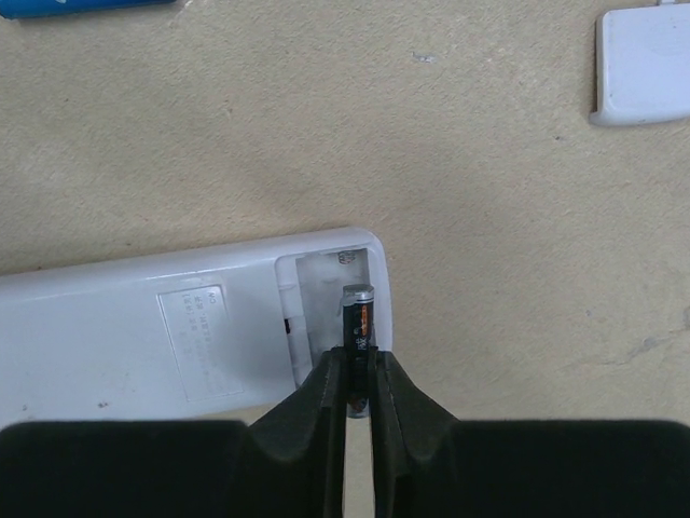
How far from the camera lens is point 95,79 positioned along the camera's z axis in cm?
13.3

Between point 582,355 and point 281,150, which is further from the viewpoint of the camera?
point 582,355

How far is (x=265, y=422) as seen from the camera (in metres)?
0.083

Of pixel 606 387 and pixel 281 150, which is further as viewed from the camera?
pixel 606 387

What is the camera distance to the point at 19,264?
0.481 ft

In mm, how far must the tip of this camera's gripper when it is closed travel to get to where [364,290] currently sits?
20

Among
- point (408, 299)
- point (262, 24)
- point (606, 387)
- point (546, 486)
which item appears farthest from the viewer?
point (606, 387)

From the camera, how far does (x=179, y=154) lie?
0.466ft

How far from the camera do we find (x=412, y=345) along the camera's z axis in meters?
0.175

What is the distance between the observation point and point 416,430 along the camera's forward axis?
0.076 metres

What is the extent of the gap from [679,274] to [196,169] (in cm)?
18.7

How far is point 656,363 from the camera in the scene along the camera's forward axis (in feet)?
0.643

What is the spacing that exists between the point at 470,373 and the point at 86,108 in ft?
0.521

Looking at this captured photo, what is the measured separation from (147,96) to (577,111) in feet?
0.445

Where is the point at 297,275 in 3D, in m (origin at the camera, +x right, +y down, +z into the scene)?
(-0.015, 0.005, 0.144)

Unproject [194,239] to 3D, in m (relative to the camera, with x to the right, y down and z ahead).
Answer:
(-0.048, -0.006, 0.152)

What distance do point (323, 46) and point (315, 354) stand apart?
0.094 m

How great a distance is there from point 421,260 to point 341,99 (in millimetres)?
60

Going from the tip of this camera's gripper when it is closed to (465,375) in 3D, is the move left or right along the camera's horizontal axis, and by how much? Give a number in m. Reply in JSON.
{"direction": "right", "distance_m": 0.043}

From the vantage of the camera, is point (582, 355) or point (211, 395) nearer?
point (211, 395)

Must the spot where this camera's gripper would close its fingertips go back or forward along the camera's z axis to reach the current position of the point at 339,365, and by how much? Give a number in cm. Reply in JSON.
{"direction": "back", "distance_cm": 2.4}

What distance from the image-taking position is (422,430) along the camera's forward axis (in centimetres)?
7.7

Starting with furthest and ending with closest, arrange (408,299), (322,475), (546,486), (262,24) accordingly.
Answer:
(408,299) > (262,24) > (322,475) > (546,486)

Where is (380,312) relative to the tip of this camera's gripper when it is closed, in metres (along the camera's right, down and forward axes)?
(0.007, -0.011, 0.006)

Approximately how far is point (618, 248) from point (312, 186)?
0.119m

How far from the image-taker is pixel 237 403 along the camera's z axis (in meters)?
0.153

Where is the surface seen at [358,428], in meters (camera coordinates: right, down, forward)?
(0.005, 0.068, 0.185)
